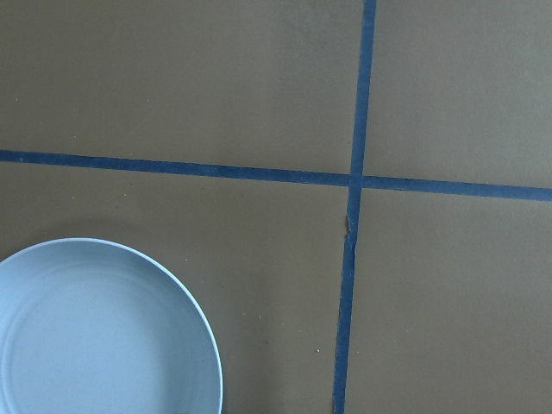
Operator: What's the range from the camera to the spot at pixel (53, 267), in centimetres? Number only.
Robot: 32.4
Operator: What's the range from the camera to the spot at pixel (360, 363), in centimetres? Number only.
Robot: 32.6
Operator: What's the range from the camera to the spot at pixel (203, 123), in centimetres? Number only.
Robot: 33.6
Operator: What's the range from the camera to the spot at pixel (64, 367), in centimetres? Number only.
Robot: 33.3
